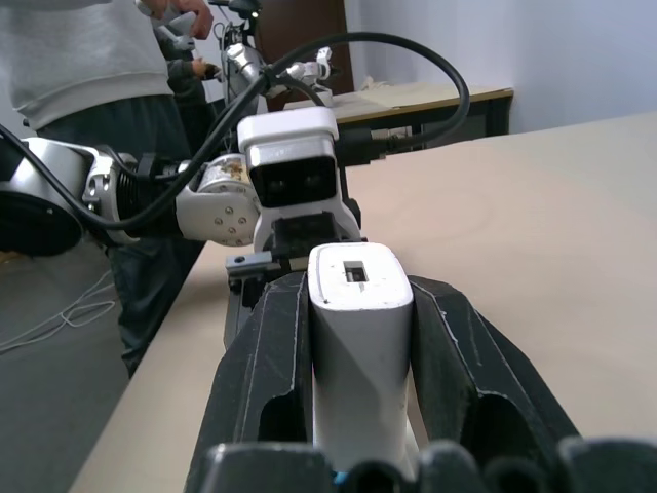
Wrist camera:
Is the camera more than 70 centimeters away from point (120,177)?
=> no
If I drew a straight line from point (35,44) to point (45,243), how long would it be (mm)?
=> 784 millimeters
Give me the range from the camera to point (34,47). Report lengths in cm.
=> 81.9 centimeters
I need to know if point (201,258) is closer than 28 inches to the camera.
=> yes
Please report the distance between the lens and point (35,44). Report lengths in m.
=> 0.819 meters
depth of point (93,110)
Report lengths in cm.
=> 85.6 centimeters
